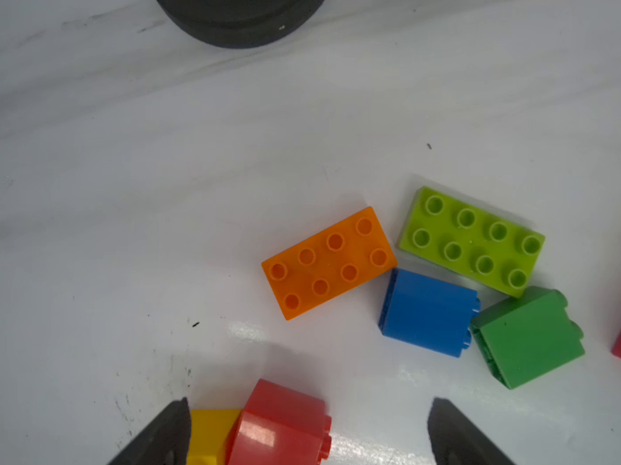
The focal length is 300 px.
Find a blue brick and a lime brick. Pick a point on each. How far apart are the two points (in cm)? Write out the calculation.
Blue brick: at (427, 313), depth ≈ 14.0 cm
Lime brick: at (470, 241), depth ≈ 14.4 cm
Difference across the image ≈ 3.9 cm
Depth difference = 14.4 - 14.0 = 0.4 cm
Total distance = √(difference across the image² + depth difference²) = √(3.9² + 0.4²) = 3.9 cm
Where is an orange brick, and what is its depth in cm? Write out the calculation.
Pixel: (329, 262)
Edge pixels: (273, 291), (384, 235)
Size in the image = √((384 - 273)² + (291 - 235)²) = 124 px
Physical size ≈ 6.2 cm
Depth = focal length · physical size / size in the image = 300 · 6.2 / 124 = 15.0 cm
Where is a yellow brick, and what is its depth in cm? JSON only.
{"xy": [205, 459], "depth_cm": 12.9}
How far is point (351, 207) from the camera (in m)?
0.158
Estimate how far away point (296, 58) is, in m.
0.159
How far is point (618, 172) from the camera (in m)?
0.148
